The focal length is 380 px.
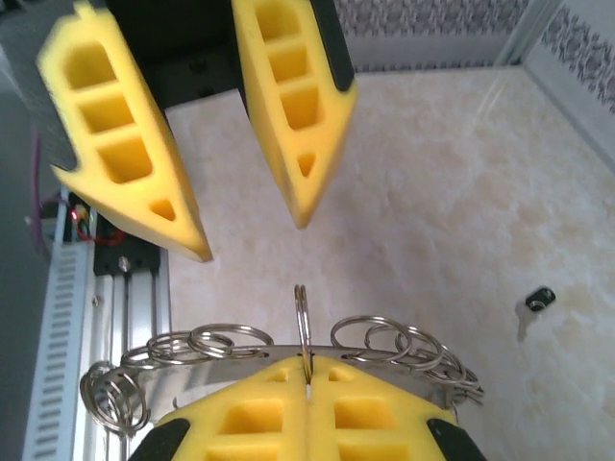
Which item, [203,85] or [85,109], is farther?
[203,85]

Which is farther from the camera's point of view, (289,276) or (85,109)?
(289,276)

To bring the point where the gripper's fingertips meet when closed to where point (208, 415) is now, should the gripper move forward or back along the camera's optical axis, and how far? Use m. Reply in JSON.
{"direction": "back", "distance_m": 0.028}

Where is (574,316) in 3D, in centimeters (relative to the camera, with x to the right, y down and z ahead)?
(33.0, 10.1, 46.3)

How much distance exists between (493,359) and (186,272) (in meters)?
0.364

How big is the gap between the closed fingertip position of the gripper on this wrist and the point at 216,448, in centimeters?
3.8

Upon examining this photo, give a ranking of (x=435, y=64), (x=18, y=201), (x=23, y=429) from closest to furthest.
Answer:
(x=23, y=429)
(x=18, y=201)
(x=435, y=64)

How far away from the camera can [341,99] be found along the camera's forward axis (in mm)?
100

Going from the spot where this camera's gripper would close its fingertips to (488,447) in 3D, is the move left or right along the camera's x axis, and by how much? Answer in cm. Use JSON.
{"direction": "right", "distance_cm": 18.0}

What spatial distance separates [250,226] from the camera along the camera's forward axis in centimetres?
48.5

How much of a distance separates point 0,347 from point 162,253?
18.0 centimetres

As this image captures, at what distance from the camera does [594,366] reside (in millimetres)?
430

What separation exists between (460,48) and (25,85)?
0.870 meters

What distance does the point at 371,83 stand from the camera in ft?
2.242

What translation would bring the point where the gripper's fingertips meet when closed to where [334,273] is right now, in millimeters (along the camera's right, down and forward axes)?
(33, 12, 368)

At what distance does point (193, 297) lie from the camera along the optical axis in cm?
42.5

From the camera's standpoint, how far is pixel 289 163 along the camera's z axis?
9.7 cm

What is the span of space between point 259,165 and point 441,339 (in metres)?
0.332

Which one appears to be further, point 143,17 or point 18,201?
point 18,201

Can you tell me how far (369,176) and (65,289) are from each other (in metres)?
0.412

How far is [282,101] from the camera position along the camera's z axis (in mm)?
98

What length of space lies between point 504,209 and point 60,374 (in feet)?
1.924

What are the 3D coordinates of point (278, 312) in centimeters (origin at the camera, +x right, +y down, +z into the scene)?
(-3.3, 8.8, 42.6)

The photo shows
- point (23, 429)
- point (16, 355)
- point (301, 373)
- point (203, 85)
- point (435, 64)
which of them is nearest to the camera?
point (301, 373)

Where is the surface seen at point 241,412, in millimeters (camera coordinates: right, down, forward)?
(-12, 34, 71)

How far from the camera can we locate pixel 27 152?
511mm

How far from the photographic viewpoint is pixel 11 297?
402 millimetres
